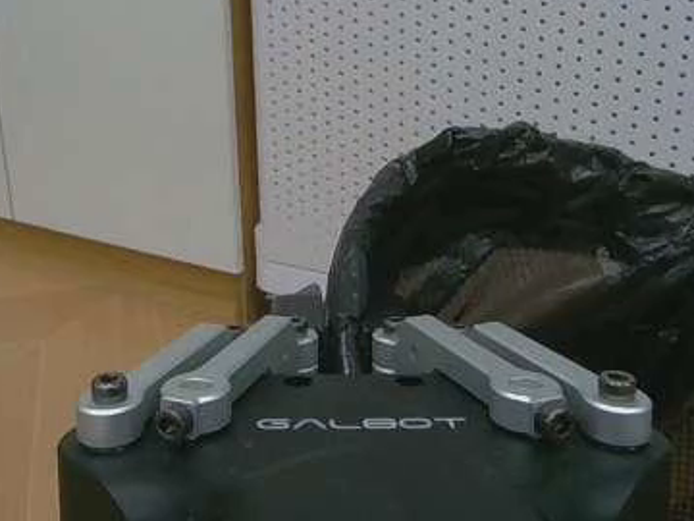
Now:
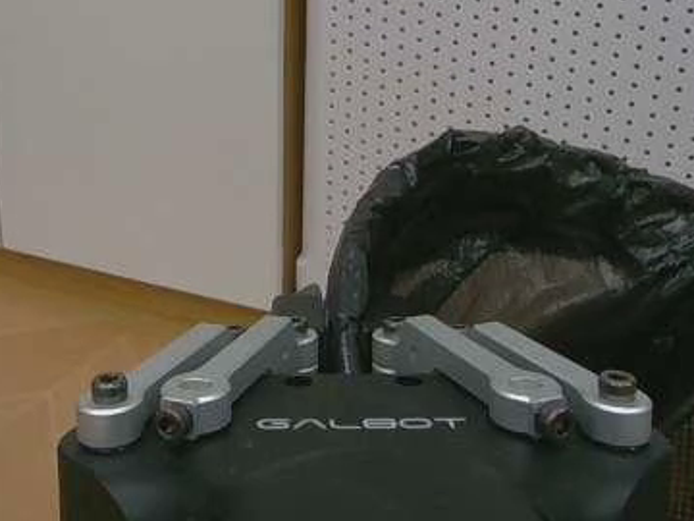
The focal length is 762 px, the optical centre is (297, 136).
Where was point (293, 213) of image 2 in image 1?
[249, 187]
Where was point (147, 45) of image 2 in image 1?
[120, 41]
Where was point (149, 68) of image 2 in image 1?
[123, 61]
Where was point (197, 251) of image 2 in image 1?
[170, 222]
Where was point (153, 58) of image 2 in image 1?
[125, 53]
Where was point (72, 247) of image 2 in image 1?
[68, 220]
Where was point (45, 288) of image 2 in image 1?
[52, 257]
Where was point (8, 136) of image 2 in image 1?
[13, 122]
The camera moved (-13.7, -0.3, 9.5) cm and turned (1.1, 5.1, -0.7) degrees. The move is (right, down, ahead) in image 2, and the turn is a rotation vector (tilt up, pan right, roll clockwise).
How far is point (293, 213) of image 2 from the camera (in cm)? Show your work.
Same point in image 1: (249, 187)
Lens distortion: small
Without the rotation = (249, 187) rotated by (-1.1, -5.1, 0.7) degrees = (179, 201)
Shift in x = 179 - 293 = -114 px
Pixels from centre = 179 - 297 = -118 px
Depth = (focal length * move right - pixels from centre * move ahead) / shift = (762 * (-13.7) - (-118) * 9.5) / (-114) = (-10439.4 - (-1121)) / (-114) = -9318.4 / (-114) = 81.7 cm
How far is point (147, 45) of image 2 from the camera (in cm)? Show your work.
Same point in image 1: (120, 41)
Lens distortion: small
Without the rotation = (120, 41) rotated by (-1.1, -5.1, 0.7) degrees = (48, 51)
Shift in x = 48 - 147 = -99 px
Pixels from centre = 48 - 297 = -249 px
Depth = (focal length * move right - pixels from centre * move ahead) / shift = (762 * (-13.7) - (-249) * 9.5) / (-99) = (-10439.4 - (-2365.5)) / (-99) = -8073.9 / (-99) = 81.6 cm
